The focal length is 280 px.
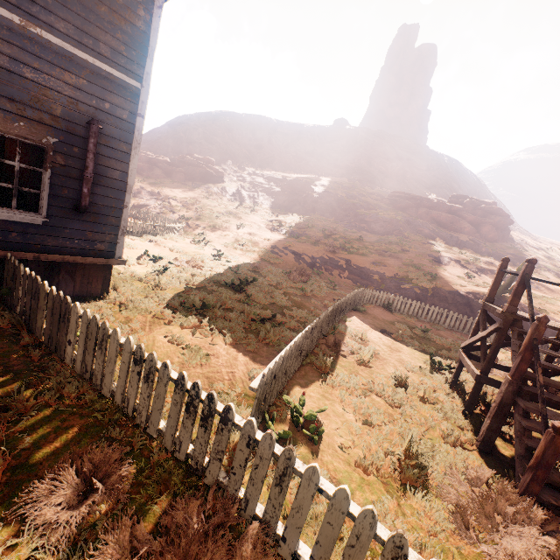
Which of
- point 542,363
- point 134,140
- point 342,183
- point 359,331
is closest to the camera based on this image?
point 542,363

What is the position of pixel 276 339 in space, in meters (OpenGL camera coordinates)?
(-0.08, -1.52, -7.18)

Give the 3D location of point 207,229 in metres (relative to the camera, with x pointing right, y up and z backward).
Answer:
(-6.71, 4.68, -26.03)

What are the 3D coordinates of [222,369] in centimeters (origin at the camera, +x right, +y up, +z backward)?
(-110, -173, -540)

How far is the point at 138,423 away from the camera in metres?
3.61

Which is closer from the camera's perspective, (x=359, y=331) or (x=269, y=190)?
(x=359, y=331)

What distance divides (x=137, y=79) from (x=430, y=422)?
30.6ft

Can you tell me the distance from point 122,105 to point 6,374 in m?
5.60

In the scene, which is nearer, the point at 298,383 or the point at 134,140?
the point at 298,383

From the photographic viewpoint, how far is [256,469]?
2.74 metres

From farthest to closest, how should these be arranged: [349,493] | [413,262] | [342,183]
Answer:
[342,183] > [413,262] > [349,493]

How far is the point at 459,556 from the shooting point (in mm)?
3027

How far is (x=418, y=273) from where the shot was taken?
21000mm

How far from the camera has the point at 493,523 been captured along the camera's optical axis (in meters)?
3.09

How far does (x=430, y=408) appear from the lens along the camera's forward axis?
5848 mm

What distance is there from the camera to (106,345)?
3.91 metres

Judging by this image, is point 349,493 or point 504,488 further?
point 504,488

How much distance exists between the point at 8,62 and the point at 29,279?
147 inches

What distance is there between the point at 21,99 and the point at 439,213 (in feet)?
144

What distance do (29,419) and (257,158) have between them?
61.5 metres

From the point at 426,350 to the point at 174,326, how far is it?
8.64m

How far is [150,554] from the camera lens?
2426mm

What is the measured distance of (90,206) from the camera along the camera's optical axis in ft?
20.7
